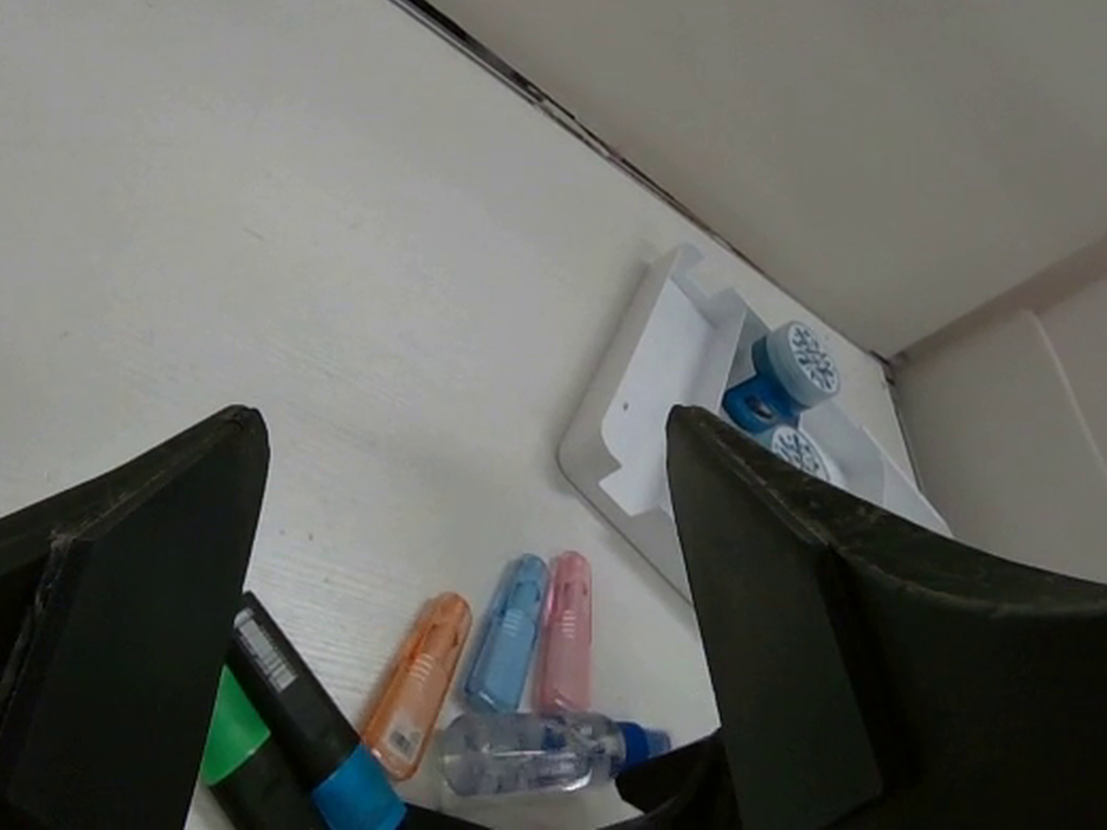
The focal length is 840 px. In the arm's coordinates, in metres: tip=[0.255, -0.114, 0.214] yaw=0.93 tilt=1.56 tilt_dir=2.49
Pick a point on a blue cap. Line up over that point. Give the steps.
Blue cap: at (354, 799)
Spot straight below the gripper: (90, 686)
Gap right in the picture ≈ 0.100 m
Gap up in the picture ≈ -0.025 m
Picture right, in the arm's axes = (cos(yaw), sin(yaw)) = (cos(0.93), sin(0.93)) = (0.598, 0.802)
Picture up, in the arm's axes = (-sin(yaw), cos(yaw)) = (-0.802, 0.598)
Move = gap right * picture right + gap up * picture up = 0.100 * (0.598, 0.802) + (-0.025) * (-0.802, 0.598) = (0.080, 0.065) m
New position = tip + move = (0.255, -0.114) + (0.080, 0.065) = (0.335, -0.049) m
Length of the move = sqrt(0.080^2 + 0.065^2) = 0.103 m
Lined up before the move (within 0.02 m)? 0.103 >= 0.02, so no
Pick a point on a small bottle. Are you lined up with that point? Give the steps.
Small bottle: at (497, 754)
Spot straight below the gripper: (90, 686)
Gap right in the picture ≈ 0.166 m
Gap up in the picture ≈ -0.002 m
Picture right, in the arm's axes = (cos(yaw), sin(yaw)) = (cos(0.93), sin(0.93)) = (0.598, 0.802)
Picture up, in the arm's axes = (-sin(yaw), cos(yaw)) = (-0.802, 0.598)
Move = gap right * picture right + gap up * picture up = 0.166 * (0.598, 0.802) + (-0.002) * (-0.802, 0.598) = (0.101, 0.132) m
New position = tip + move = (0.255, -0.114) + (0.101, 0.132) = (0.356, 0.018) m
Length of the move = sqrt(0.101^2 + 0.132^2) = 0.166 m
Lined up (within 0.02 m)? 0.166 >= 0.02, so no
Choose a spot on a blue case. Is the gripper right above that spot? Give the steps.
Blue case: at (505, 648)
Spot straight below the gripper: (90, 686)
Gap right in the picture ≈ 0.174 m
Gap up in the picture ≈ 0.045 m
Picture right, in the arm's axes = (cos(yaw), sin(yaw)) = (cos(0.93), sin(0.93)) = (0.598, 0.802)
Picture up, in the arm's axes = (-sin(yaw), cos(yaw)) = (-0.802, 0.598)
Move = gap right * picture right + gap up * picture up = 0.174 * (0.598, 0.802) + 0.045 * (-0.802, 0.598) = (0.068, 0.166) m
New position = tip + move = (0.255, -0.114) + (0.068, 0.166) = (0.323, 0.052) m
Length of the move = sqrt(0.068^2 + 0.166^2) = 0.179 m
Lined up (within 0.02 m)? 0.179 >= 0.02, so no
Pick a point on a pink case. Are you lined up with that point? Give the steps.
Pink case: at (567, 616)
Spot straight below the gripper: (90, 686)
Gap right in the picture ≈ 0.215 m
Gap up in the picture ≈ 0.069 m
Picture right, in the arm's axes = (cos(yaw), sin(yaw)) = (cos(0.93), sin(0.93)) = (0.598, 0.802)
Picture up, in the arm's axes = (-sin(yaw), cos(yaw)) = (-0.802, 0.598)
Move = gap right * picture right + gap up * picture up = 0.215 * (0.598, 0.802) + 0.069 * (-0.802, 0.598) = (0.073, 0.214) m
New position = tip + move = (0.255, -0.114) + (0.073, 0.214) = (0.328, 0.100) m
Length of the move = sqrt(0.073^2 + 0.214^2) = 0.226 m
Lined up (within 0.02 m)? 0.226 >= 0.02, so no
